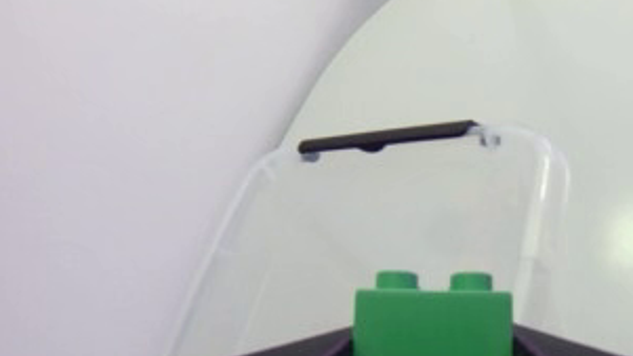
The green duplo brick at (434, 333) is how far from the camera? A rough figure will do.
~89mm.

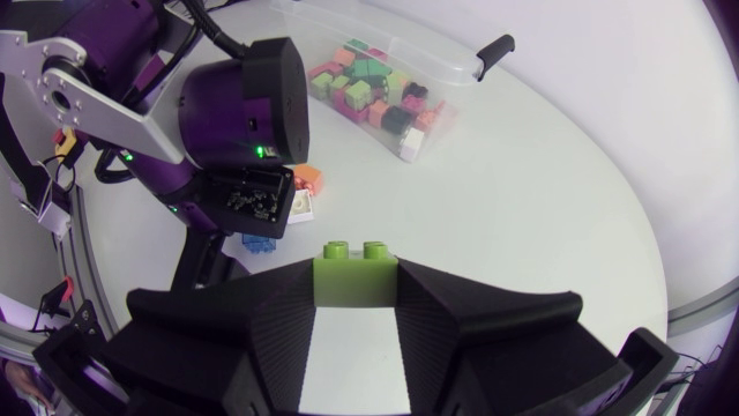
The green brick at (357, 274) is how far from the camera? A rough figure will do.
~93mm.

